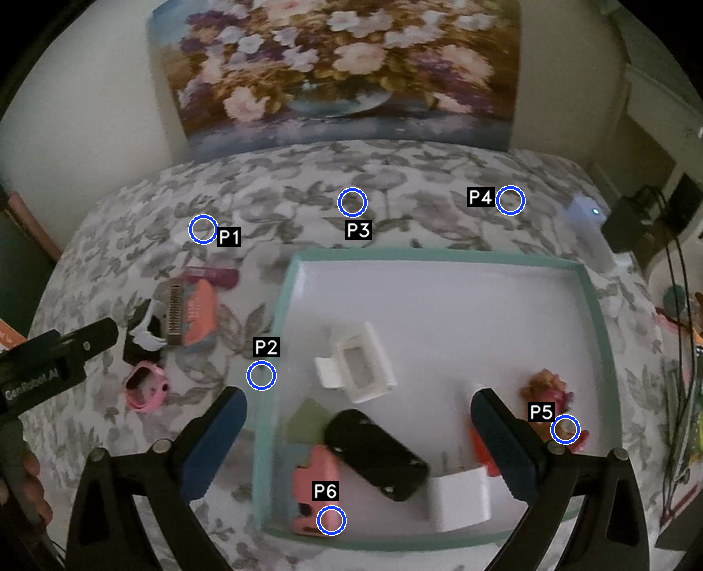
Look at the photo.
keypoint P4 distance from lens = 290 mm
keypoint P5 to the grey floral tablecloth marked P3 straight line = 310 mm
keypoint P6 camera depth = 142 mm
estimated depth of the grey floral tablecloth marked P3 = 303 mm
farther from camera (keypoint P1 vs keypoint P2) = keypoint P1
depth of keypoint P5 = 136 mm
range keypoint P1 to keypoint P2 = 227 mm
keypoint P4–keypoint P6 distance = 388 mm
